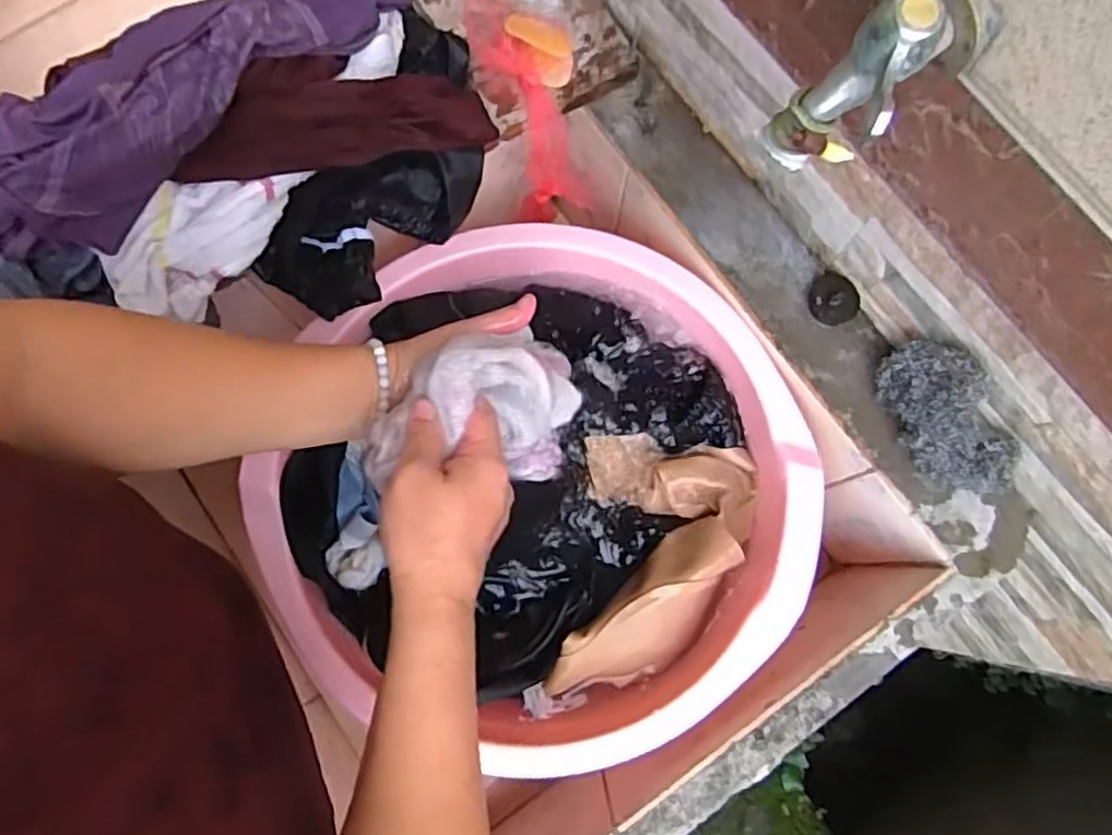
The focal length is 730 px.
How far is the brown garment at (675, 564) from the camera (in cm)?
55.8
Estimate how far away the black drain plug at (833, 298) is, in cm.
56.4
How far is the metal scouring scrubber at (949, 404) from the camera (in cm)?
51.2
